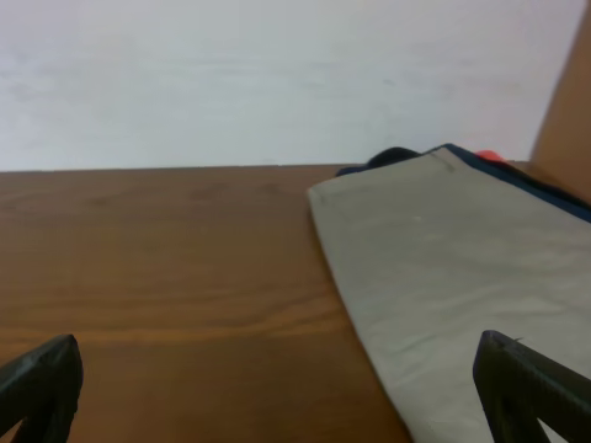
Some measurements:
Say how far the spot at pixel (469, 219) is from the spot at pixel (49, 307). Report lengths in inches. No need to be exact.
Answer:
About 16 in
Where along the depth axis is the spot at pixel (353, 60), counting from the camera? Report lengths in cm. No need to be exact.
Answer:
About 56 cm
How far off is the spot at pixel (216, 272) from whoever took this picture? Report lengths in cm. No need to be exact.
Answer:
About 39 cm
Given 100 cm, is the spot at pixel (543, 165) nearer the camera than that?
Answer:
Yep
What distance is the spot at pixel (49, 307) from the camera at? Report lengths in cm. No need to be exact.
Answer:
About 33 cm
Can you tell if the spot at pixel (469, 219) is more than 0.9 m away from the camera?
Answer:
Nope
